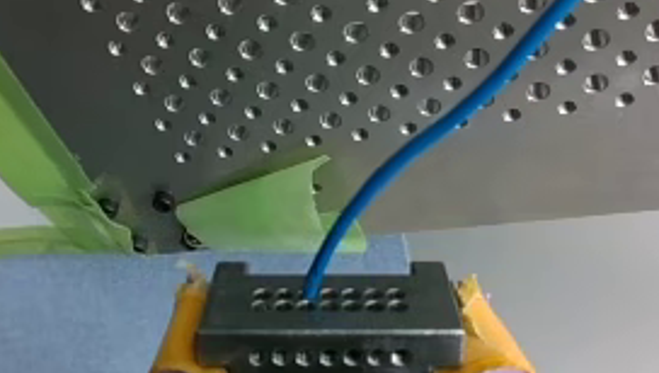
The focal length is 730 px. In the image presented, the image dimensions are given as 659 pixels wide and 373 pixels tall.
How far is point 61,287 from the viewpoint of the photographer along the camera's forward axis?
0.43m

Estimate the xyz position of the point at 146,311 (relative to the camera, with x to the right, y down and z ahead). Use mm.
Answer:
(-111, 76, 439)

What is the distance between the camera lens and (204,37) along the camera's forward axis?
27.2 cm

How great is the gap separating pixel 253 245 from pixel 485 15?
0.17m

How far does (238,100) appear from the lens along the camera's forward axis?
11.58 inches

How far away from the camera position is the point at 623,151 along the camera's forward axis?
0.30 metres

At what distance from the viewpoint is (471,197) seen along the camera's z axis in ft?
1.08

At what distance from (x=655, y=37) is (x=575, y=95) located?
3.4 cm

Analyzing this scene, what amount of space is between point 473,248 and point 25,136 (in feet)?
0.83

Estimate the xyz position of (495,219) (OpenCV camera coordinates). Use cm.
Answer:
(7.7, 1.5, 33.8)

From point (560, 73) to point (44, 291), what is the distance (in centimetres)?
32.3

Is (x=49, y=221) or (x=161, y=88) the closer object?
(x=161, y=88)

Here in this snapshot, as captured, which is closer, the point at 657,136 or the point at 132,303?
the point at 657,136

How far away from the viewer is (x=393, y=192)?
13.03 inches

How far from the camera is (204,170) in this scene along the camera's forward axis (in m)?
0.33

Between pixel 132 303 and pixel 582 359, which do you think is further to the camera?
pixel 582 359

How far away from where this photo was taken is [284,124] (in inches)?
12.07
